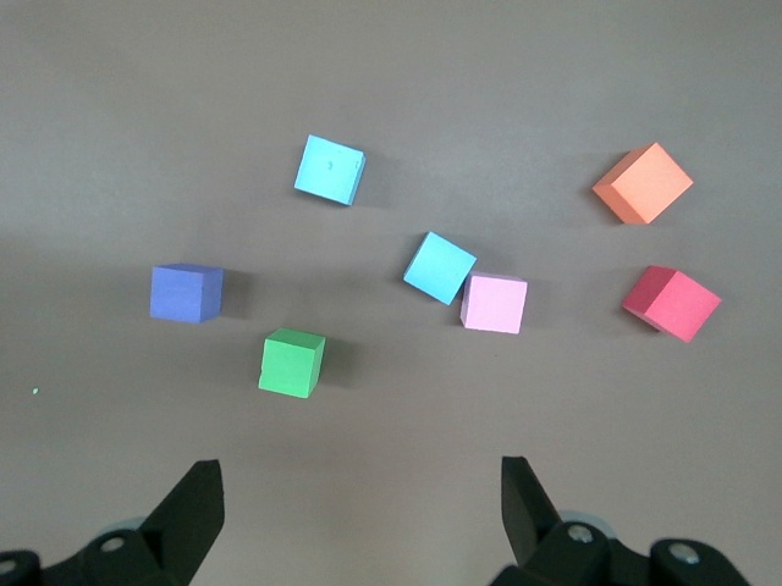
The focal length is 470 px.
(1) Dragging the mouse pointer from the blue block located at (x=438, y=269) to the green block located at (x=291, y=360) in this image, which way would it move, left or right?
A. right
B. left
Solution: B
(2) Suppose the purple block located at (x=186, y=289) moved straight down the image without any sideways drift. Would it end up in the left half of the frame?
A. no
B. yes
Solution: B
(3) If only the right half of the picture were kept, would the purple block located at (x=186, y=289) be cropped out?
A. yes
B. no
Solution: A
(4) If the arms must not cross, with one working from the image's left and the other from its right, which object goes to the left arm, the green block located at (x=291, y=360) or the blue block located at (x=438, y=269)?
A. the green block
B. the blue block
Solution: A
